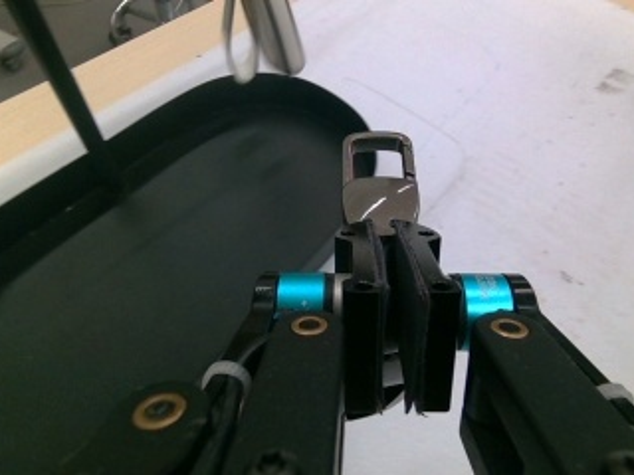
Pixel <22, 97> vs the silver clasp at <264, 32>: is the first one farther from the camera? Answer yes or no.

Yes

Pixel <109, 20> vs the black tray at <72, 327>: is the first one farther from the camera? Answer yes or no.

Yes

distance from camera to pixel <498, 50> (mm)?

409 millimetres

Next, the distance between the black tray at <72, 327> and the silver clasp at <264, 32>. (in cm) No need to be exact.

20 centimetres

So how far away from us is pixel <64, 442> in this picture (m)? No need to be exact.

0.22 metres

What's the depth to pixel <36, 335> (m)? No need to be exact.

0.24 metres

